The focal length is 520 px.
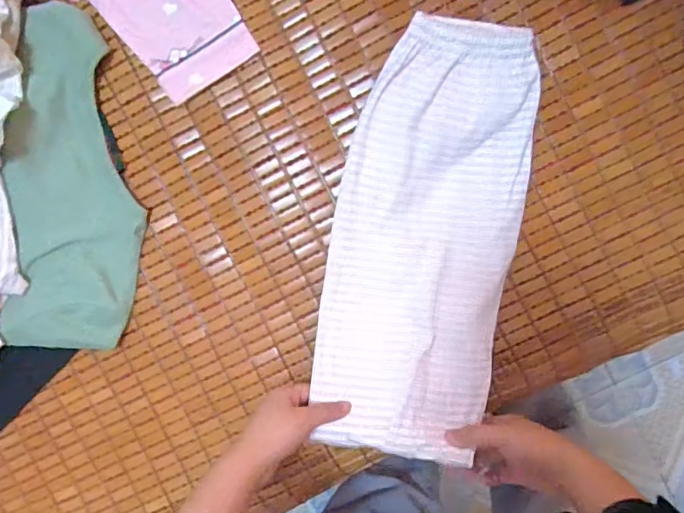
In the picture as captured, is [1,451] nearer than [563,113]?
No

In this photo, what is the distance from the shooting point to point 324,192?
563 millimetres

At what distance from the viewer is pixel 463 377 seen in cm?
51.0

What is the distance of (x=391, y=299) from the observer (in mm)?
526

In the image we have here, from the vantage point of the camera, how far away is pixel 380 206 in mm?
525

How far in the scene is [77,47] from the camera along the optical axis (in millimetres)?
556

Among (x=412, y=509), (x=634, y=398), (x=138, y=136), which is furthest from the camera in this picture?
(x=634, y=398)

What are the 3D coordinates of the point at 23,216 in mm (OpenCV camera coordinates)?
(-338, -43, 553)

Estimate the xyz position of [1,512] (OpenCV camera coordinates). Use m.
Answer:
(-0.404, 0.305, 0.619)

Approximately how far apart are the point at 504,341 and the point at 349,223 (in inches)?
8.10

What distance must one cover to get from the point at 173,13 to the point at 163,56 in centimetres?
4.6

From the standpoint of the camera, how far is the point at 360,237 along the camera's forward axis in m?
0.53

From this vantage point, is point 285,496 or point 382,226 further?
point 285,496

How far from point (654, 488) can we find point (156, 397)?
105.0 cm

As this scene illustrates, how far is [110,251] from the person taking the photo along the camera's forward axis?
0.56 m

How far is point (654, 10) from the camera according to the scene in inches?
20.09

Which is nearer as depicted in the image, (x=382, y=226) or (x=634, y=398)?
(x=382, y=226)

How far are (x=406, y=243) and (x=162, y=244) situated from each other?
0.878 ft

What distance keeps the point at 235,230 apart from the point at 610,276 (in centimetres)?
40.1

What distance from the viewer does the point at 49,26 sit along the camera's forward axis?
55.2cm

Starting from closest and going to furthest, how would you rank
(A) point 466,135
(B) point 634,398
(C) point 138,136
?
(A) point 466,135 < (C) point 138,136 < (B) point 634,398

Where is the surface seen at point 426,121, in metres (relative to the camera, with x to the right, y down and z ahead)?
(0.083, -0.132, 0.508)

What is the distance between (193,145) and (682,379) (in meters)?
1.05
